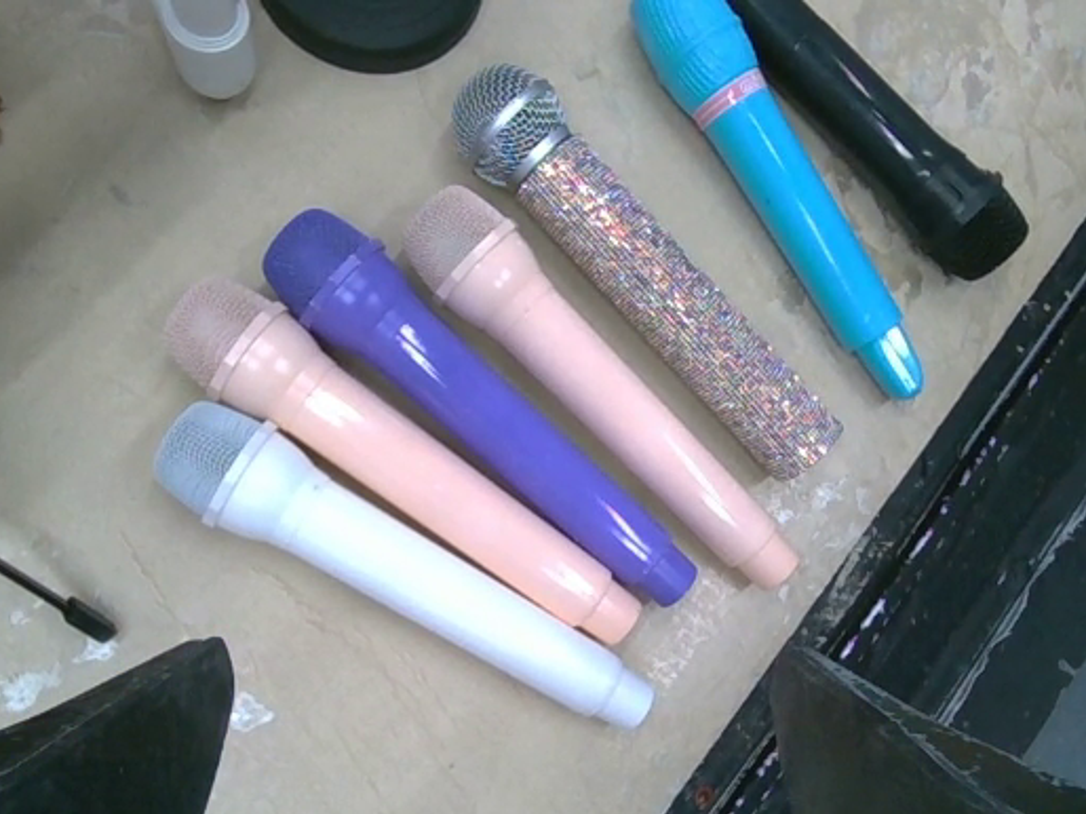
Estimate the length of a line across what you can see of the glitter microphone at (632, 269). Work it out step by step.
True size ≈ 23.0 cm
Opposite edges: (470, 79), (804, 470)
Size in the image = √((804 − 470)² + (470 − 79)²) = 514 px
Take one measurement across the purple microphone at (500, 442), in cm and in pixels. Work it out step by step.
True size ≈ 23.0 cm
Opposite edges: (285, 227), (662, 604)
Size in the image = √((662 − 285)² + (604 − 227)²) = 533 px
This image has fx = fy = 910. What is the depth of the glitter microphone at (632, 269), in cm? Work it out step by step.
Distance = focal length × true size / size in the image = 910 × 23.0 / 514 = 40.7 cm
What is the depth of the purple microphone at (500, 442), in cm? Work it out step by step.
Distance = focal length × true size / size in the image = 910 × 23.0 / 533 = 39.3 cm
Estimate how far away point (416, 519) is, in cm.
41.2
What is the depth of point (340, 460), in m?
0.383
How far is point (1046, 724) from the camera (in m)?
0.469
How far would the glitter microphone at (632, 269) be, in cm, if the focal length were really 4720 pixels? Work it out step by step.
Distance = focal length × true size / size in the image = 4720 × 23.0 / 514 = 211.2 cm
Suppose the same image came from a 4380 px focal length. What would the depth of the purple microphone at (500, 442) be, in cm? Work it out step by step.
Distance = focal length × true size / size in the image = 4380 × 23.0 / 533 = 189.0 cm
